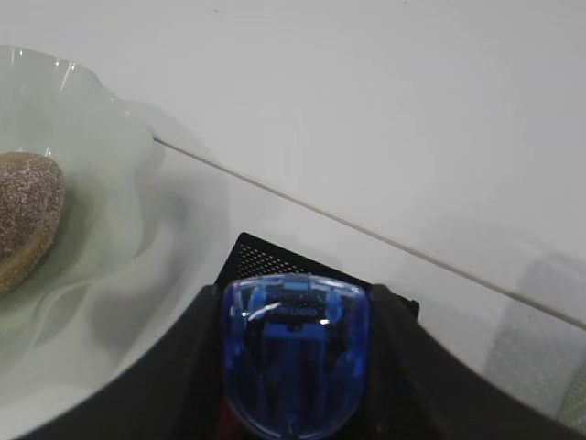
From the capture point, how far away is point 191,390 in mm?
79

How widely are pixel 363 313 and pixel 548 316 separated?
9.24 inches

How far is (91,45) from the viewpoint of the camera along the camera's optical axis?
37.8cm

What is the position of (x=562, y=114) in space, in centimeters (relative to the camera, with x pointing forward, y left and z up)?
(39.5, -23.4, 7.7)

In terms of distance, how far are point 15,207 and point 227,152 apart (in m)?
0.143

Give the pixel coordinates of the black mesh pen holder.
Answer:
[265,255]

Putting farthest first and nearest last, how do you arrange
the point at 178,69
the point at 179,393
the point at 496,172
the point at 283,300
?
the point at 178,69 → the point at 496,172 → the point at 283,300 → the point at 179,393

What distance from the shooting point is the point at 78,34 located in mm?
384

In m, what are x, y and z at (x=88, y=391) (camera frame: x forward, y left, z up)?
(0.231, 0.105, -0.096)

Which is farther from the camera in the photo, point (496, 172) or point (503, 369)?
point (496, 172)

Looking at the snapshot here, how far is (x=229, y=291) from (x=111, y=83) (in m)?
0.303

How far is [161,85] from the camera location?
362mm

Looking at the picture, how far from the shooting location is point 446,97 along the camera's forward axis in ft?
1.285

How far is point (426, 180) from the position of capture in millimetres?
337

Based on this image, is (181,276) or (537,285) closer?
(181,276)

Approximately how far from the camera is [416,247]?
0.990 feet

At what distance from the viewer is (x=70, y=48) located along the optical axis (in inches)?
14.71

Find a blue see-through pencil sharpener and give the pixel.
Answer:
(295, 358)

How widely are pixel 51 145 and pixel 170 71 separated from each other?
0.383ft
